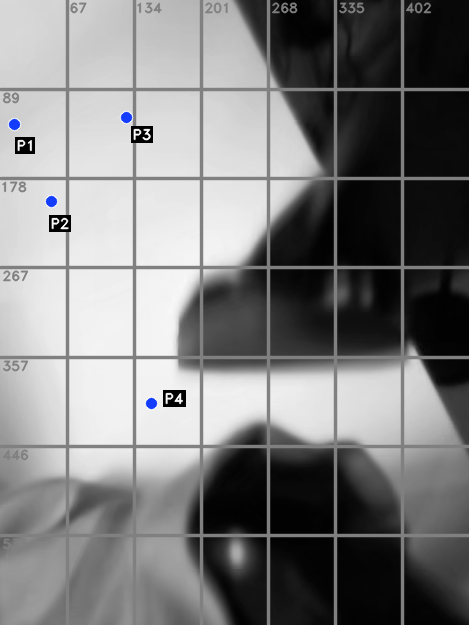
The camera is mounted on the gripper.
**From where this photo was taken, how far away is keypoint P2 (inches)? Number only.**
12.0

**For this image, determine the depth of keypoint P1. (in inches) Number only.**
14.1

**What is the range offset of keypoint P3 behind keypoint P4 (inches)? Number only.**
4.8

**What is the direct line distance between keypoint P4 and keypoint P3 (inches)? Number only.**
7.4

